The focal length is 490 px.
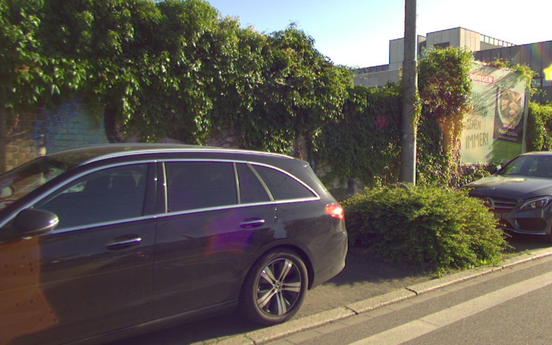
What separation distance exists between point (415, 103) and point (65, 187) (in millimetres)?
8288

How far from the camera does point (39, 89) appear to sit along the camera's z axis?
20.5 feet

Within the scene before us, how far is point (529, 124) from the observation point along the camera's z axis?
47.1ft

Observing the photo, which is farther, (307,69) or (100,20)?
(307,69)

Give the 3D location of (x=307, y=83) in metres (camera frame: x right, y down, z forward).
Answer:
(0.58, -1.57, 8.85)

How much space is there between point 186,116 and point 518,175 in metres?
5.72

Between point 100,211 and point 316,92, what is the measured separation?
5.27 m

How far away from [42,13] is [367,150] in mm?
6407

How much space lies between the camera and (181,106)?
7555 millimetres

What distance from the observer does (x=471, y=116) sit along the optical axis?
1252cm

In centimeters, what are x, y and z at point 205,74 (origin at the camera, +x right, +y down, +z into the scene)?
(-109, -148, 765)

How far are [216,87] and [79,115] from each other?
80.8 inches

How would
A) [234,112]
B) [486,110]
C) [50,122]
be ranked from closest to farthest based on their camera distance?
[50,122] < [234,112] < [486,110]

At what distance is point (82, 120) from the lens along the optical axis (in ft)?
22.5

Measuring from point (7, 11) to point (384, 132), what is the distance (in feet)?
23.3

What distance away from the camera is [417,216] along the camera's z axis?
6.23 metres

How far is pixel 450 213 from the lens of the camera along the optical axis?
20.3 feet

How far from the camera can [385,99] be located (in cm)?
1017

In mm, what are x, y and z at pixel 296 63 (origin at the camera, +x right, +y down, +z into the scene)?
(372, -1906, 8818)

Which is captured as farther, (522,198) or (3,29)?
(522,198)

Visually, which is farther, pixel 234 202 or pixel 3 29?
pixel 3 29

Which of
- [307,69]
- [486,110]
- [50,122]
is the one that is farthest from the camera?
[486,110]

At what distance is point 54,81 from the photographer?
637cm
